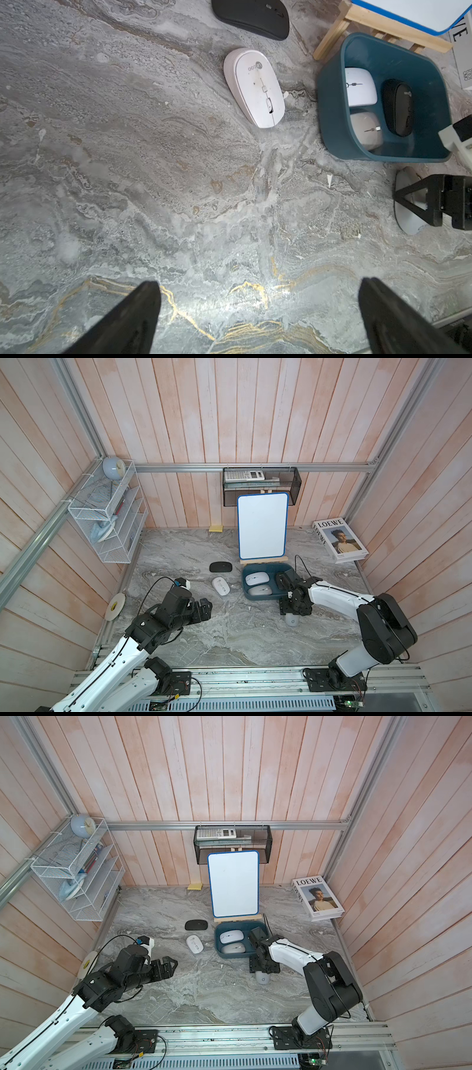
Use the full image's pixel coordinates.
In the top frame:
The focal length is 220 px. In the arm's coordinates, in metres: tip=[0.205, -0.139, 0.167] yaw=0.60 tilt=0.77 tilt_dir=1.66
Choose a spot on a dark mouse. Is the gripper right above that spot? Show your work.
Dark mouse: pixel (398, 107)
Spot straight below the gripper: (197, 238)
Gap right in the picture ≈ 0.318 m
Gap up in the picture ≈ 0.183 m
Picture right, in the arm's axes = (cos(yaw), sin(yaw)) = (cos(0.60), sin(0.60)) = (0.825, 0.565)
Picture up, in the arm's axes = (-sin(yaw), cos(yaw)) = (-0.565, 0.825)
Move = gap right × picture right + gap up × picture up = 0.318 × (0.825, 0.565) + 0.183 × (-0.565, 0.825) = (0.159, 0.331) m
Goal = tip + move = (0.205, -0.139) + (0.159, 0.331) = (0.364, 0.192) m
Distance to move = √(0.159² + 0.331²) = 0.367 m
Lined up (within 0.02 m)? 0.367 ≥ 0.02, so no
